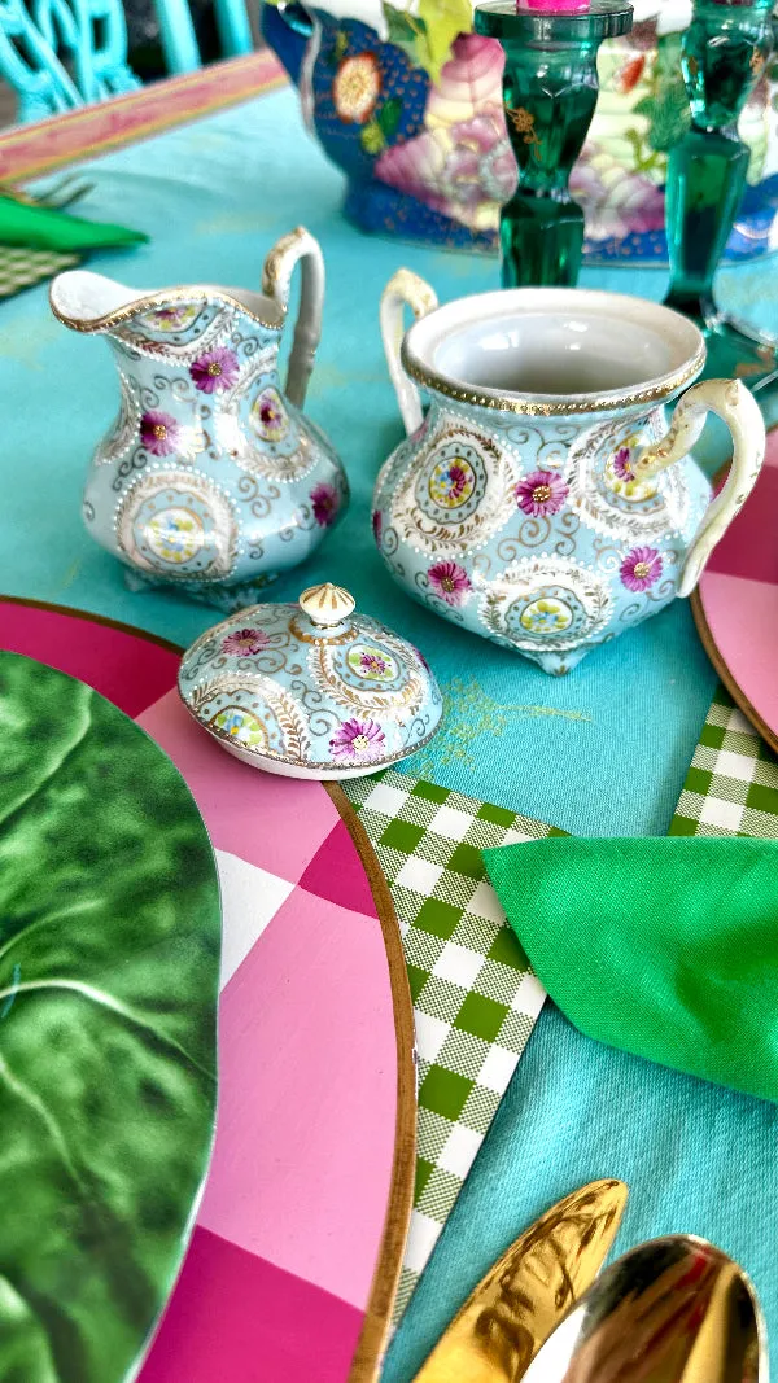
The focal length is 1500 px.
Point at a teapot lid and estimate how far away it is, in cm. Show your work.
Pixel: (311, 687)
Opposite edges: (179, 668), (442, 709)
Apparent size = sqrt((442 - 179)^2 + (709 - 668)^2) = 266 px
Actual size ≈ 8.3 cm
Distance from the camera = focal length * actual size / apparent size = 1500 * 8.3 / 266 = 46.8 cm
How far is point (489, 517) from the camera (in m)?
0.49
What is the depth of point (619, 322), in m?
0.53
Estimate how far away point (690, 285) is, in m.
0.68
